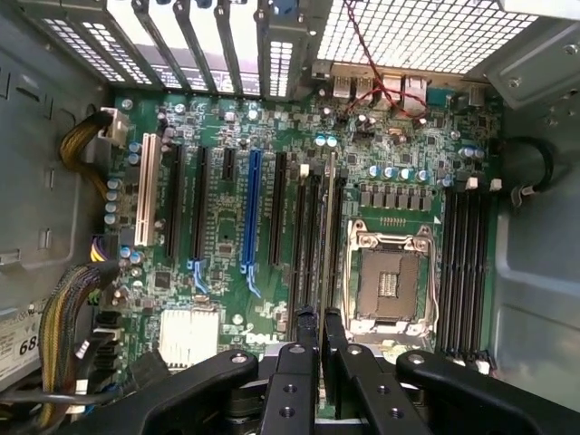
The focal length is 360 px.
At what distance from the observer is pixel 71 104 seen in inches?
9.33

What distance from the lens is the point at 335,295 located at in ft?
0.95

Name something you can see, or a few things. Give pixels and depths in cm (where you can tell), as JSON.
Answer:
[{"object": "CPU socket", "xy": [390, 280], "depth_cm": 29.4}, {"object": "ram", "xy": [327, 227]}]

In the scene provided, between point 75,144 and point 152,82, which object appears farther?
point 152,82

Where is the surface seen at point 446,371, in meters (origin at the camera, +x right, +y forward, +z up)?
(0.043, 0.097, -0.041)

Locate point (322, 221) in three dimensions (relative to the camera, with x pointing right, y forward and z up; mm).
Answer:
(26, 288, 0)

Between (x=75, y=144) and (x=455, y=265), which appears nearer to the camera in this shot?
(x=75, y=144)

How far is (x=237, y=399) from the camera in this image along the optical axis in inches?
3.82

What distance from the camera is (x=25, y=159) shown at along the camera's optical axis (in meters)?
0.20

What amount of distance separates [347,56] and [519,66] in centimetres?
10.9

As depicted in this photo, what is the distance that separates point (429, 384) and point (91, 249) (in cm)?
23.6

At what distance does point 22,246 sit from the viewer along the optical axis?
0.20 metres

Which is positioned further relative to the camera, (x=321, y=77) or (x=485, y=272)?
(x=485, y=272)

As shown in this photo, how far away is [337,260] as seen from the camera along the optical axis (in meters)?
0.29

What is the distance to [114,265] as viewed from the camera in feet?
0.74

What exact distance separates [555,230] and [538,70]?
0.11 meters

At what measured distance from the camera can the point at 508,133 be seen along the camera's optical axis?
29.3 cm

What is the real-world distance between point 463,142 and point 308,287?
17.9 centimetres
